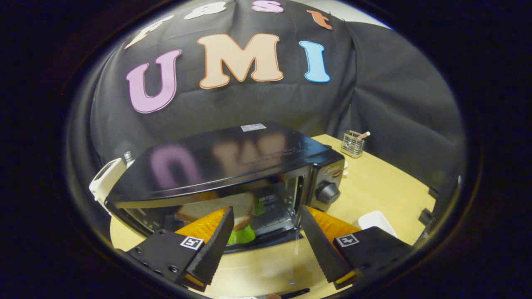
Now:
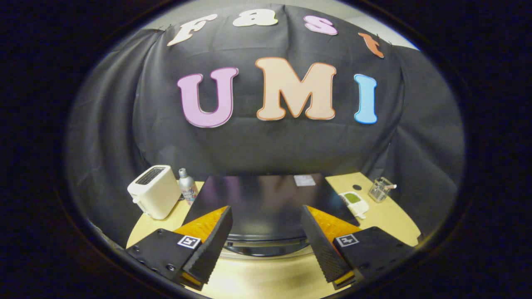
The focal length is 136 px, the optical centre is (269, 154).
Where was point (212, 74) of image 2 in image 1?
[157, 60]
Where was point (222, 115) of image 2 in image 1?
[166, 94]
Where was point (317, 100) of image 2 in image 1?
[261, 63]
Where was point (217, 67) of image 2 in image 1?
[162, 53]
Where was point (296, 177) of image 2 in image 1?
[243, 127]
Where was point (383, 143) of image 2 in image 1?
[343, 103]
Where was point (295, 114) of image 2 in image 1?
[240, 79]
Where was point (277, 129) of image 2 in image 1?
[224, 97]
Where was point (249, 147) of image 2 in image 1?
[197, 122]
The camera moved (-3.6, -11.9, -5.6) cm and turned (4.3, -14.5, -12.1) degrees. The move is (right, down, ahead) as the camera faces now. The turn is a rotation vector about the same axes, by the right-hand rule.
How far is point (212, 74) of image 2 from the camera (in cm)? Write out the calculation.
Match in image 1: (157, 60)
Lens distortion: too large to triangulate
Estimated depth ≈ 45.2 cm
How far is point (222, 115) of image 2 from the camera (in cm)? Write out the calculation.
Match in image 1: (166, 94)
Lens distortion: too large to triangulate
Estimated depth ≈ 53.9 cm
